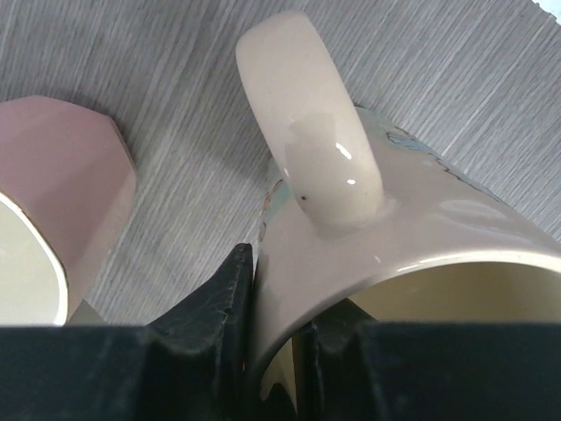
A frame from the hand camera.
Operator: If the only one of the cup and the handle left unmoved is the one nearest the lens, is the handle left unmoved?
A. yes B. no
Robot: A
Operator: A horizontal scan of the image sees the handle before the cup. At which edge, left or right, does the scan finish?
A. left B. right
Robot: A
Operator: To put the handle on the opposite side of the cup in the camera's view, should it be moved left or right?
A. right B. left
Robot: B
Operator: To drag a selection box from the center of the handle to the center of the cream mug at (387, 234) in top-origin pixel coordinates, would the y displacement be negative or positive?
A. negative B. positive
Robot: B
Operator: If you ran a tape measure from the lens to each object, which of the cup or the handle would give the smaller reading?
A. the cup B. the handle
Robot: B
